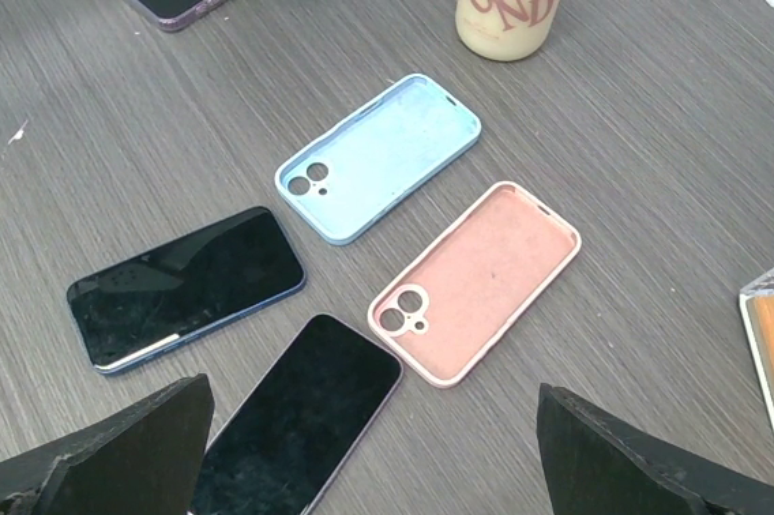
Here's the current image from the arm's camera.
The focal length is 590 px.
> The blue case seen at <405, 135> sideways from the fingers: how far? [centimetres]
Right 1.9cm.
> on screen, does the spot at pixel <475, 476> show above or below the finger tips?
Below.
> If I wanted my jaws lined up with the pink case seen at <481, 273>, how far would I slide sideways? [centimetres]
Right 7.0cm.
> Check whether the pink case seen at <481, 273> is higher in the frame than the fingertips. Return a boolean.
True.
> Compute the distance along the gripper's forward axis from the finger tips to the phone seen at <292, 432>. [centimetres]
Approx. 9.5cm.
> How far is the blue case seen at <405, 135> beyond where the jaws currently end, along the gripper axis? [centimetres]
Approx. 31.2cm.
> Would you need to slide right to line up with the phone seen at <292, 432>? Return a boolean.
False
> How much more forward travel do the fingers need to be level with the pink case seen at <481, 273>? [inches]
Approx. 8.0in.
